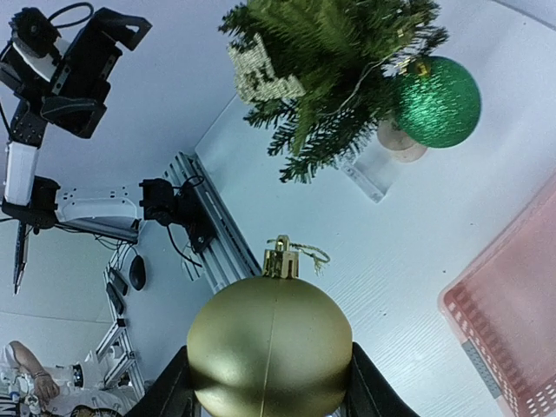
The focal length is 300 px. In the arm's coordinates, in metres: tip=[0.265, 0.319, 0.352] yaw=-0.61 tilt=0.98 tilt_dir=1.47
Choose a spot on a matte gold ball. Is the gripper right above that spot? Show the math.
Matte gold ball: pixel (269, 342)
Where the gripper would land: (423, 313)
Gap right in the picture ~ 0.017 m (measured parallel to the ground, though from here the point appears left of the landing spot)
Gap up in the picture ~ 0.009 m (measured parallel to the ground, though from here the point appears below the landing spot)
Picture right, in the arm's axes = (cos(yaw), sin(yaw)) = (cos(-0.61), sin(-0.61)) = (0.820, -0.573)
Picture up, in the arm's axes = (-sin(yaw), cos(yaw)) = (0.573, 0.820)
Move = gap right * picture right + gap up * picture up = 0.017 * (0.820, -0.573) + 0.009 * (0.573, 0.820) = (0.019, -0.002) m
New position = tip + move = (0.265, 0.319) + (0.019, -0.002) = (0.284, 0.317) m
Distance to move = sqrt(0.019**2 + (-0.002)**2) = 0.019 m
Lined up (within 0.02 m)? 0.019 < 0.02, so yes
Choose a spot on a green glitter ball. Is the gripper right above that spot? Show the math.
Green glitter ball: pixel (439, 104)
Where the gripper would land: (423, 313)
Gap right in the picture ~ 0.075 m
Gap up in the picture ~ 0.146 m
Picture right, in the arm's axes = (cos(yaw), sin(yaw)) = (cos(-0.61), sin(-0.61)) = (0.820, -0.573)
Picture up, in the arm's axes = (-sin(yaw), cos(yaw)) = (0.573, 0.820)
Move = gap right * picture right + gap up * picture up = 0.075 * (0.820, -0.573) + 0.146 * (0.573, 0.820) = (0.145, 0.077) m
New position = tip + move = (0.265, 0.319) + (0.145, 0.077) = (0.410, 0.396) m
Distance to move = sqrt(0.145**2 + 0.077**2) = 0.164 m
Lined up (within 0.02 m)? 0.164 >= 0.02, so no
